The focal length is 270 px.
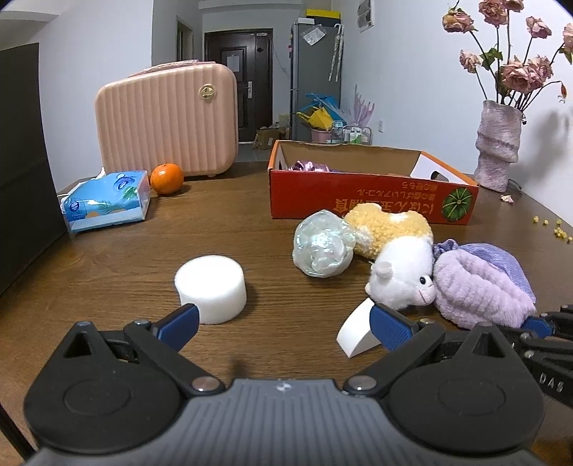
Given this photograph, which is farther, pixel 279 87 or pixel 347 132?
pixel 279 87

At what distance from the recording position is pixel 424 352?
7.2 centimetres

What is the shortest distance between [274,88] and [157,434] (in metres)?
4.969

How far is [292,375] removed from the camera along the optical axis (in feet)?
0.565

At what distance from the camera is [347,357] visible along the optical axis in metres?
0.185

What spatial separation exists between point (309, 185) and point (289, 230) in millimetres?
65

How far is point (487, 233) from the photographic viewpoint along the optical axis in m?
0.355

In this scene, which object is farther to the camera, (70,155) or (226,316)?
(70,155)

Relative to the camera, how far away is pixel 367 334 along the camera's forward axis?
0.576 feet

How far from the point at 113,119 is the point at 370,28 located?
7.213ft

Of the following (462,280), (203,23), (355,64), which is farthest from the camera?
(203,23)

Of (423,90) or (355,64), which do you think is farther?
(355,64)

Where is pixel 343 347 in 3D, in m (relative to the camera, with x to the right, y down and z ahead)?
(0.045, 0.081, 0.189)

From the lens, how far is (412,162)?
21.41 inches

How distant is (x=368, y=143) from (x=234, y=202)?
1855 millimetres

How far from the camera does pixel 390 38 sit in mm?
1368

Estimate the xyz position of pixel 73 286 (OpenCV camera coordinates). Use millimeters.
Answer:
(-246, 54, 236)

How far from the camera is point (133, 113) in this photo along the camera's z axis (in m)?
0.432

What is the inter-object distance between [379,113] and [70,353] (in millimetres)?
2148

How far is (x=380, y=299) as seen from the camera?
215 millimetres

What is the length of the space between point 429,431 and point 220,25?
517.0 centimetres

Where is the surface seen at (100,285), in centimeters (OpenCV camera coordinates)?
(-20.5, 5.0, 24.4)

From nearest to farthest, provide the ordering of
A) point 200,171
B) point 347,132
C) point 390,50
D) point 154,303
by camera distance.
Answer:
point 154,303 < point 200,171 < point 390,50 < point 347,132
